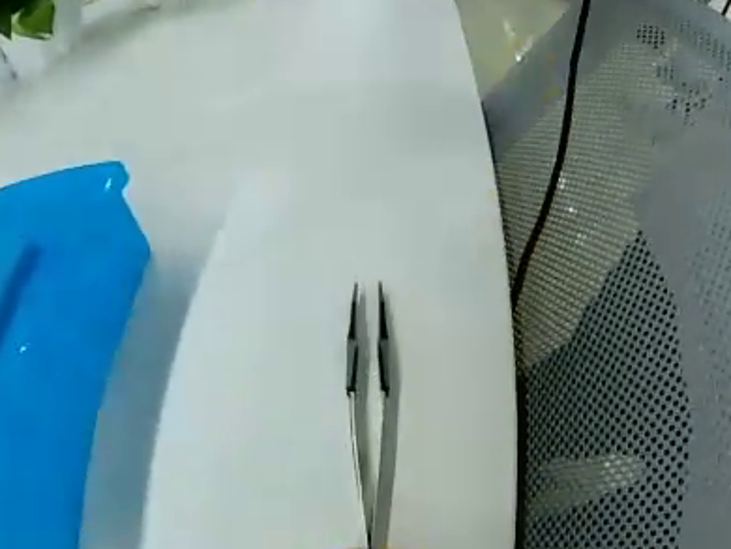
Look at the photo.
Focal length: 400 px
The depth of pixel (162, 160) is 22 centimeters.
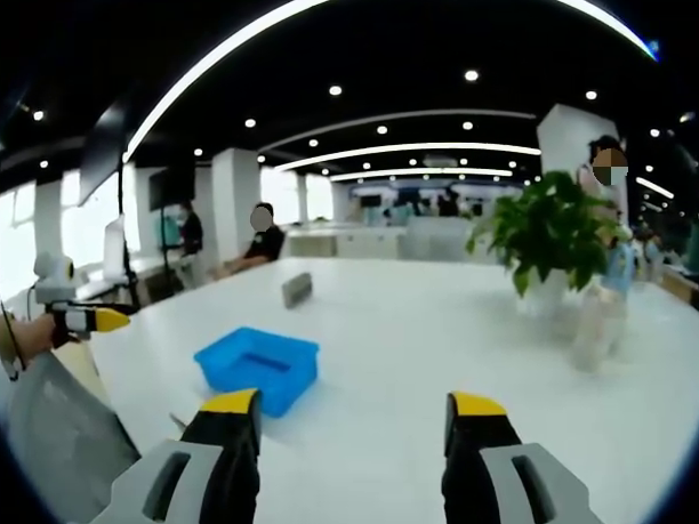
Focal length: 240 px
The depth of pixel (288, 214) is 555 centimeters.
